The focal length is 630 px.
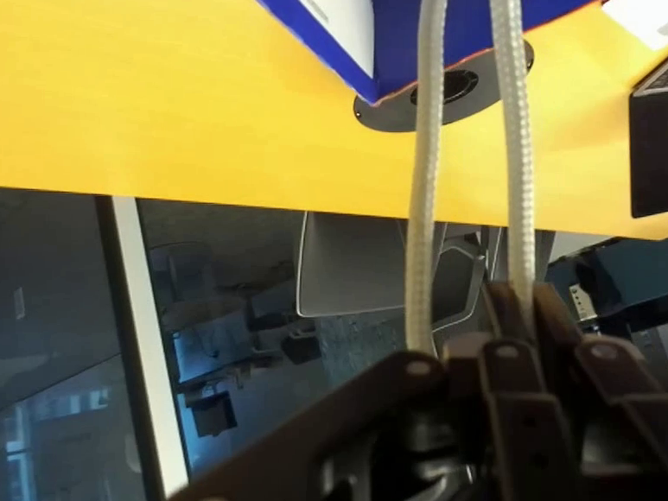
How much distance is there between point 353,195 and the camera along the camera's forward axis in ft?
3.831

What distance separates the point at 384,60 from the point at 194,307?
4.436m

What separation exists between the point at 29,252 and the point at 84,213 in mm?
399

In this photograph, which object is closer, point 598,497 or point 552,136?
point 598,497

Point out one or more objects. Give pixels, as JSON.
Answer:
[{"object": "white rope", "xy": [511, 98]}]

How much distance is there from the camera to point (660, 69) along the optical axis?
863 mm

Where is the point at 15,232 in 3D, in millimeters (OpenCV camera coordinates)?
(-1403, -81, 3000)

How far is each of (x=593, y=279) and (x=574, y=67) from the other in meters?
4.323

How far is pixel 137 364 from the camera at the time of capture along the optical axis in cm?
232.6

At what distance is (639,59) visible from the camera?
84.4cm

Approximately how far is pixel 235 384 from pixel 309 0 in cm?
460.1

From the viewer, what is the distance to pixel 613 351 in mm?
124

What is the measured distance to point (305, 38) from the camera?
8.76 inches

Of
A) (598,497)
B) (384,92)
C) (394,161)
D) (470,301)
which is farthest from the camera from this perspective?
(470,301)

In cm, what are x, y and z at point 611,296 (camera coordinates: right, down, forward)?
(213.6, 35.9, 469.0)

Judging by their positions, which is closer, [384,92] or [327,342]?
[384,92]

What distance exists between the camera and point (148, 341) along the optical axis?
2361 millimetres

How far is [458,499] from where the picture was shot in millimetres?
91
